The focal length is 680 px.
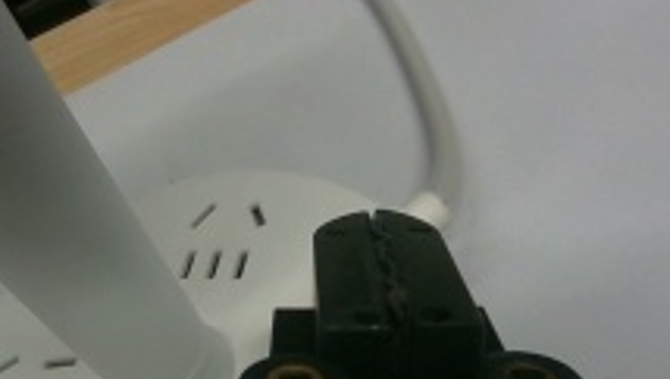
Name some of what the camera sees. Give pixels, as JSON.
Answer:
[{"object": "white cable", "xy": [411, 73]}]

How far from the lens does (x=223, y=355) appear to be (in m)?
0.128

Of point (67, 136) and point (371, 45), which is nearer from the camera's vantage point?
point (67, 136)

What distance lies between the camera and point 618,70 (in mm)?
206

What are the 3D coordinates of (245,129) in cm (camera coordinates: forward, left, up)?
(22.3, 2.9, 1.9)

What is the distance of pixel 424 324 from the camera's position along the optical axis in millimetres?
74

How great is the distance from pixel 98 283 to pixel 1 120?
0.029 metres

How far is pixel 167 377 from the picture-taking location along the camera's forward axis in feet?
0.381

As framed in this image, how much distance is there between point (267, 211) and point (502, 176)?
6.9 centimetres

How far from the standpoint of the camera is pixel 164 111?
0.783 ft

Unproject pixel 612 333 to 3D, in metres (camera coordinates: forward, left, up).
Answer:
(0.150, -0.061, -0.032)

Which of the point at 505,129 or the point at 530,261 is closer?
the point at 530,261

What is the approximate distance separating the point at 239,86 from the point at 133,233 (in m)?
0.144

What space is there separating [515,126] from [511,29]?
4.6cm

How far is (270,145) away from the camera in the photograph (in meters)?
0.214

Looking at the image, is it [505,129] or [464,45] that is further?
[464,45]

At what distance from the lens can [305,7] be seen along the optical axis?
264 mm

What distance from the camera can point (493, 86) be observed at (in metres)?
0.213
